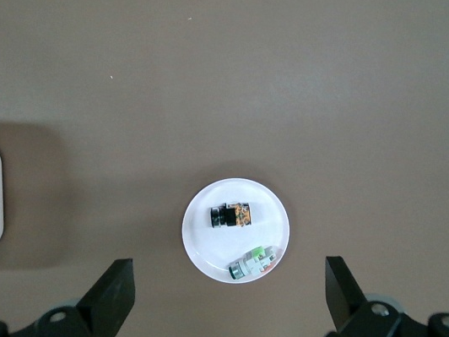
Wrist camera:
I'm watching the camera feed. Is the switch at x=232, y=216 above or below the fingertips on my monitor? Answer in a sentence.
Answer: In the photo, the switch at x=232, y=216 is above the fingertips.
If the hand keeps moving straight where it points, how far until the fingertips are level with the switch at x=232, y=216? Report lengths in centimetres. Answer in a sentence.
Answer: Measured along the approach axis, the fingertips are short of the switch at x=232, y=216 by 37.3 centimetres.
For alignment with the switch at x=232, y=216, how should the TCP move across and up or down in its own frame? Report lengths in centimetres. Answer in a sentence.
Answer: In the tool frame, pointing the fingers straight at the switch at x=232, y=216 calls for a shift of 1.6 centimetres to the left and 10.4 centimetres down.
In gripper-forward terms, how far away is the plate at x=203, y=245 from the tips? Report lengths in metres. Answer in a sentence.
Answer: The approach-axis offset between the TCP and the plate at x=203, y=245 is 0.396 metres.
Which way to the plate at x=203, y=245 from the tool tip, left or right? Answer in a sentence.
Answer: To bring the tool in line with the plate at x=203, y=245, nudge it left.
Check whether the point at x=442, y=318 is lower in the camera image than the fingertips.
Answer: Yes.
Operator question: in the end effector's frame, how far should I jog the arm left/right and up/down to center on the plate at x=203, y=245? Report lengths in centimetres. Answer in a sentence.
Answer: To center the plate at x=203, y=245 on the tool axis, the gripper moves 6.8 centimetres to the left and 16.4 centimetres down.
